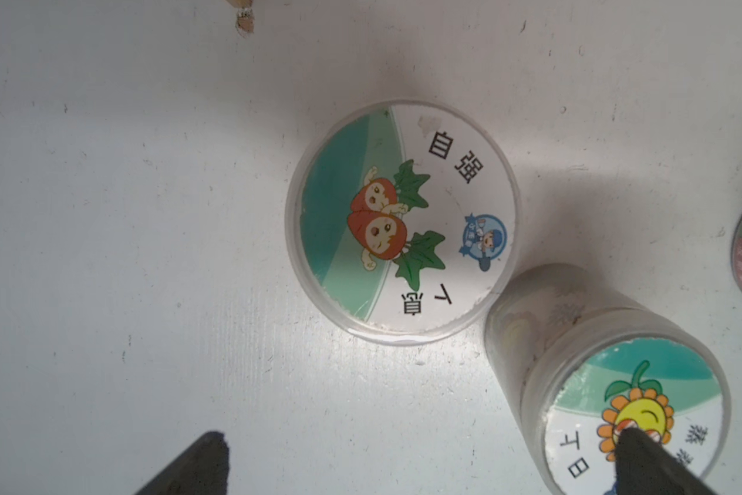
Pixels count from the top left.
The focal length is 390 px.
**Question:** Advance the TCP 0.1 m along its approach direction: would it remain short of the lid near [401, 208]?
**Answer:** No.

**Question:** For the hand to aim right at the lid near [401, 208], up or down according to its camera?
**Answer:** Up.

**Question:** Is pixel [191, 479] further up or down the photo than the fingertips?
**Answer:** Down.

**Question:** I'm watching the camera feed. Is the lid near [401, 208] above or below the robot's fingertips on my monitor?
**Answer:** Above.

